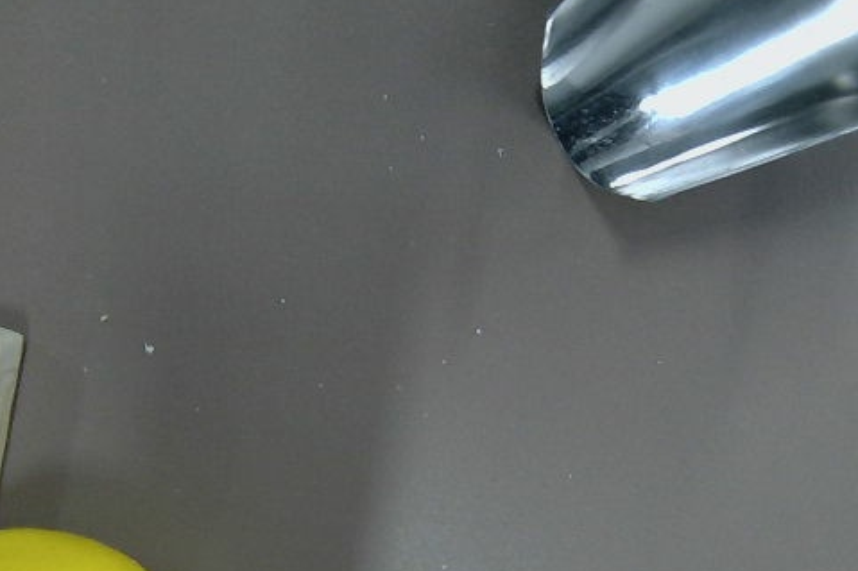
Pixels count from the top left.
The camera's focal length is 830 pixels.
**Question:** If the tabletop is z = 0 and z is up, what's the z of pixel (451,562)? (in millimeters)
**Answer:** Its height is 0 mm.

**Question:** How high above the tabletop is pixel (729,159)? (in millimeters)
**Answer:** Its height is 17 mm.

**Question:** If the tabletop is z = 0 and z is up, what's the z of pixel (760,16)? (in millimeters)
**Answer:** It's 23 mm up.

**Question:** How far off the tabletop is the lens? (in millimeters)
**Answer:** It's 294 mm up.

